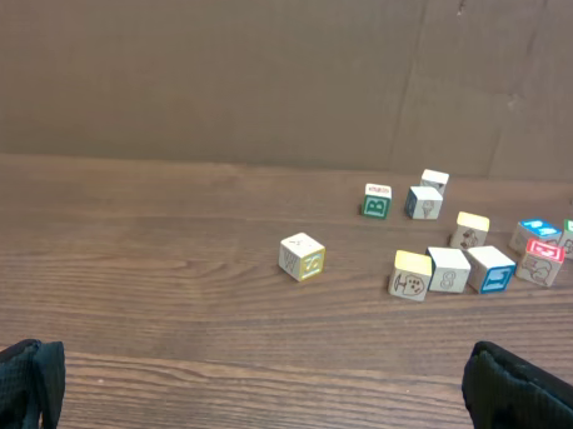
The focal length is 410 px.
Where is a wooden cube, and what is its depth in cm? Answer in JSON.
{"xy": [409, 282], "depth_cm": 35.7}
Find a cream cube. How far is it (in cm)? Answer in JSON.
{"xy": [451, 263], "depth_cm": 36.3}
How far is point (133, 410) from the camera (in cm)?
26.4
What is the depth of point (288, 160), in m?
0.63
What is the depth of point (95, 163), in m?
0.62
